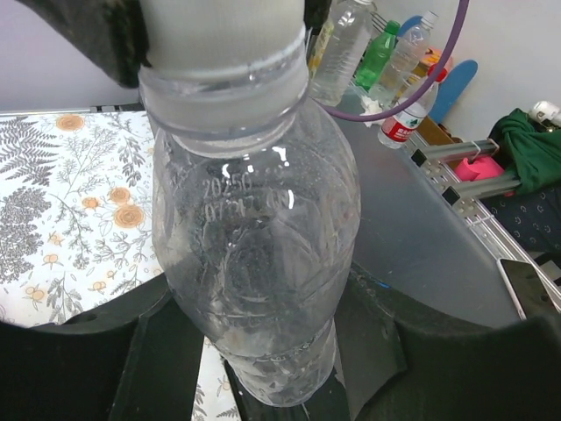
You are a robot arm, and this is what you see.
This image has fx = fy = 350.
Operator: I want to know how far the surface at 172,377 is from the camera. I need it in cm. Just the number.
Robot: 9.2
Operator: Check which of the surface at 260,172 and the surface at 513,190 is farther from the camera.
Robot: surface at 513,190
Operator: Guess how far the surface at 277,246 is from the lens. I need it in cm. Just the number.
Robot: 7.4
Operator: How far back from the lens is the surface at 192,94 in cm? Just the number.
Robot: 5.4
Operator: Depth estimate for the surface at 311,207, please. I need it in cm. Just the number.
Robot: 7.7
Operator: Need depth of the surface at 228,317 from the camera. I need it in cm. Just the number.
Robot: 8.1
